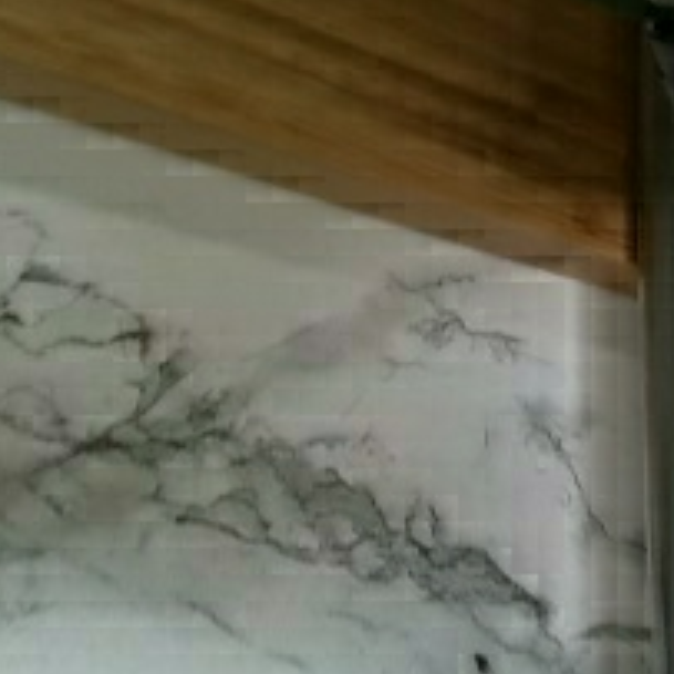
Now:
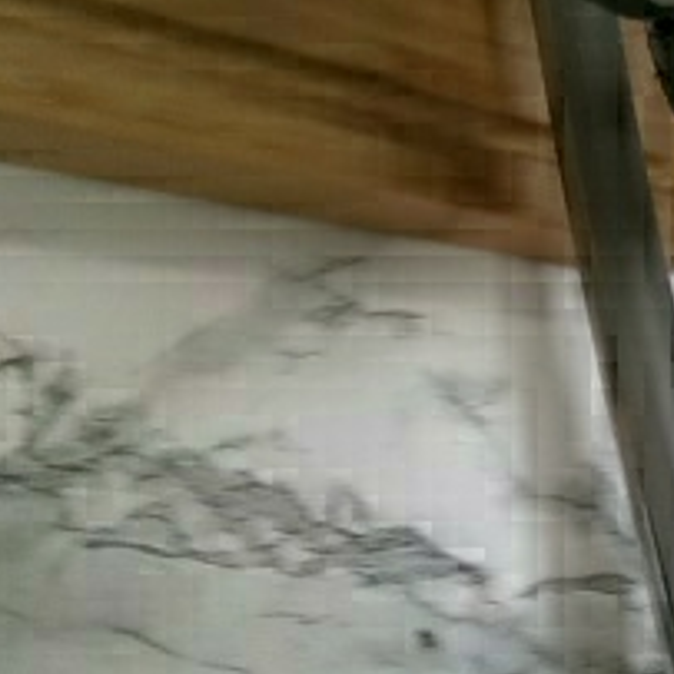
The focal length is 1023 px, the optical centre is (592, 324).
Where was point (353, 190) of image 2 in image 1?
[474, 212]
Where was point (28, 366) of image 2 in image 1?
[146, 341]
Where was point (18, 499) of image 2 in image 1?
[119, 466]
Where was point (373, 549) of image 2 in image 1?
[443, 565]
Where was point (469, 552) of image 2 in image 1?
[530, 580]
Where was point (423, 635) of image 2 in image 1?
[479, 660]
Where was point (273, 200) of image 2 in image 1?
[398, 213]
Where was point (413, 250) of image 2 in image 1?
[525, 276]
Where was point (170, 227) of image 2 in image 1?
[298, 226]
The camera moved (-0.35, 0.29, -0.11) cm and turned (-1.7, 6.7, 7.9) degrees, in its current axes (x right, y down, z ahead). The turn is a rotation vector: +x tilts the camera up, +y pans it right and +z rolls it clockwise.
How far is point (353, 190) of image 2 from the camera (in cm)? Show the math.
Same point in image 1: (474, 212)
Lens distortion: small
Corrected for the turn = (474, 212) rotated by (1.7, -6.7, -7.9) degrees = (333, 205)
Parallax in x = 333 − 353 = -20 px
Pixels from centre = 333 − 592 = -259 px
Depth = (focal length × move right − pixels from centre × move ahead) / parallax = (1023 × (-0.35) − (-259) × (-0.11)) / (-20) = (-358.05 − 28.49) / (-20) = -386.54 / (-20) = 19.3 cm
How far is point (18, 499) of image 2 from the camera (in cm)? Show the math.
Same point in image 1: (119, 466)
Lens distortion: small
Corrected for the turn = (119, 466) rotated by (1.7, -6.7, -7.9) degrees = (-8, 519)
Parallax in x = -8 − 18 = -26 px
Pixels from centre = -8 − 592 = -600 px
Depth = (focal length × move right − pixels from centre × move ahead) / parallax = (1023 × (-0.35) − (-600) × (-0.11)) / (-26) = (-358.05 − 66) / (-26) = -424.05 / (-26) = 16.3 cm
